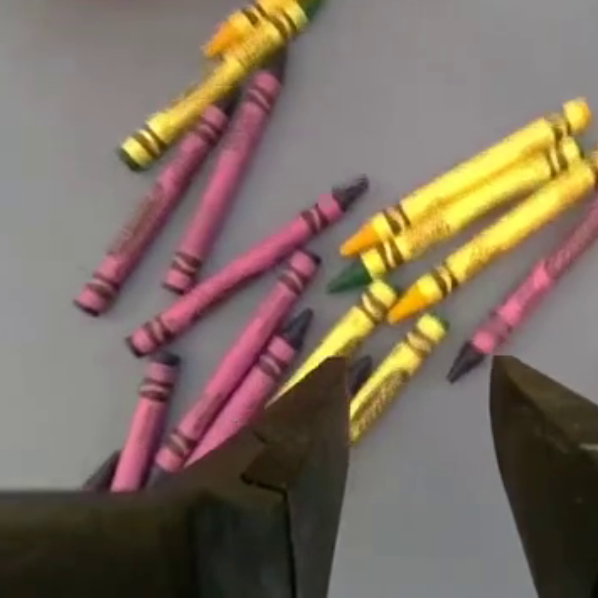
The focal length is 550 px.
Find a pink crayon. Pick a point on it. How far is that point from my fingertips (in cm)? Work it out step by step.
Where the fingertips would meet: at (422, 386), depth ~ 10.9 cm
Pink crayon: at (164, 327), depth ~ 17.0 cm
Ahead = object depth - fingertip depth = 17.0 - 10.9 = 6.1 cm
Right of the fingertips ~ -7.4 cm
Down from the fingertips ~ -0.8 cm
Distance = sqrt(ahead**2 + right**2 + down**2) = sqrt(6.1**2 + (-7.4)**2 + (-0.8)**2) = 9.6 cm
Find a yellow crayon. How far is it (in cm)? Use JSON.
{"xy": [549, 201], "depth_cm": 17.0}
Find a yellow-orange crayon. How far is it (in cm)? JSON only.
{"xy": [167, 123], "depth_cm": 18.2}
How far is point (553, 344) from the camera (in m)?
0.169
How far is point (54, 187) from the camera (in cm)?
18.8
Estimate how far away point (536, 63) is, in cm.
18.5
